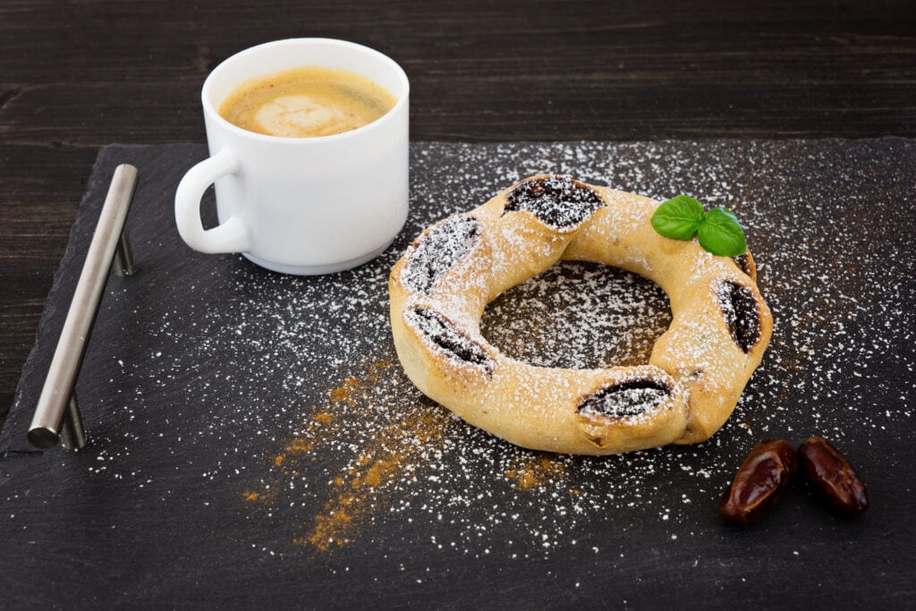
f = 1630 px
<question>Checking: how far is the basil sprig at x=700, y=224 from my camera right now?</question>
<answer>68.4cm.</answer>
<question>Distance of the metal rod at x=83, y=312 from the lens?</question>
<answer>65.0cm.</answer>
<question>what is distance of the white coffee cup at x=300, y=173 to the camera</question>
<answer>68.0cm.</answer>
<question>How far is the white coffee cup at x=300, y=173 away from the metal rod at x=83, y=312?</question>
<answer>10.6cm.</answer>
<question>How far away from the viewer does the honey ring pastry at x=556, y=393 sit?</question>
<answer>62.5cm.</answer>
